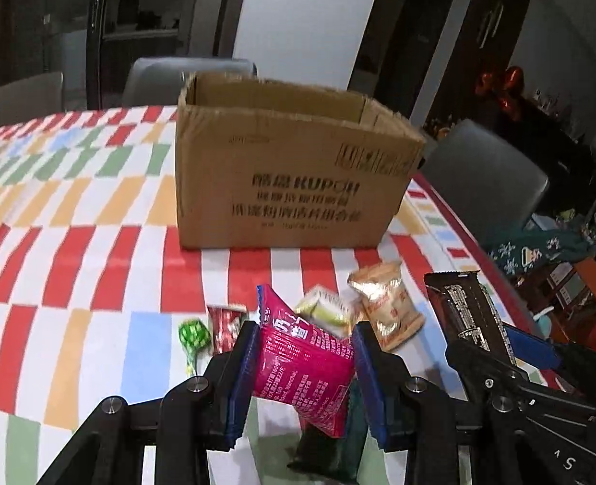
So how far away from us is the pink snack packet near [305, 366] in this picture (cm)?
It's about 11.0cm away.

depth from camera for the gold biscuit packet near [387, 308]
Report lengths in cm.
About 25.4cm from the camera.

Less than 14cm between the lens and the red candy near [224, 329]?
no

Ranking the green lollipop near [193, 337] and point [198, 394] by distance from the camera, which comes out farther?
The green lollipop near [193, 337] is the farther one.

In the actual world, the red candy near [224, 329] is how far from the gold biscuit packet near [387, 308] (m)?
It comes to 0.143m.

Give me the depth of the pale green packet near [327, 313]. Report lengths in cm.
24.4cm or so.

